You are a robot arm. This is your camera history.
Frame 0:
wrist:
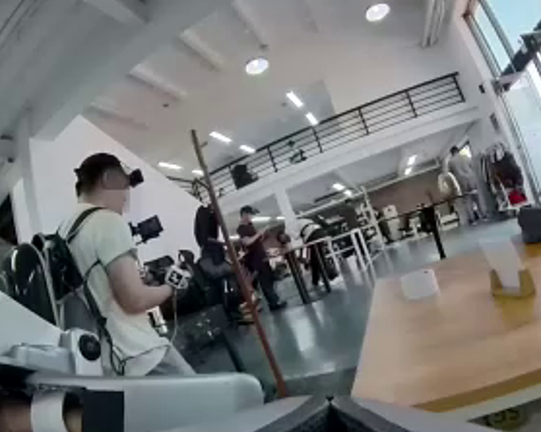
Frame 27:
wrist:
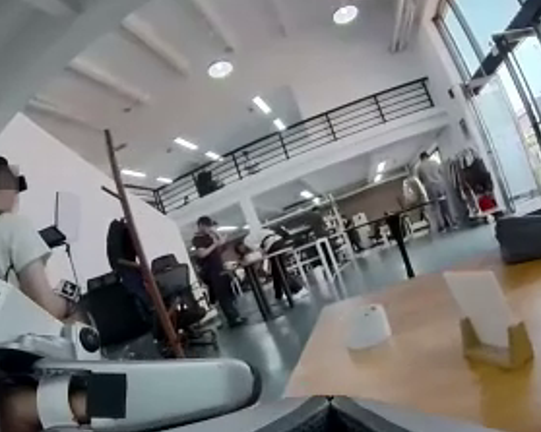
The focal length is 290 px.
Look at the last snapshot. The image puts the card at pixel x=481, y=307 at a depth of 31 cm.
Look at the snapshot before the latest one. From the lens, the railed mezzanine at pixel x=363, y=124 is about 637 cm away.
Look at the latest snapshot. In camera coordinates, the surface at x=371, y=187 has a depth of 604 cm.
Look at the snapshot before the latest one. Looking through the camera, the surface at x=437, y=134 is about 596 cm away.
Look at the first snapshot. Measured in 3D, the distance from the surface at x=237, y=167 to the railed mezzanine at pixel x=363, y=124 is 318 cm.
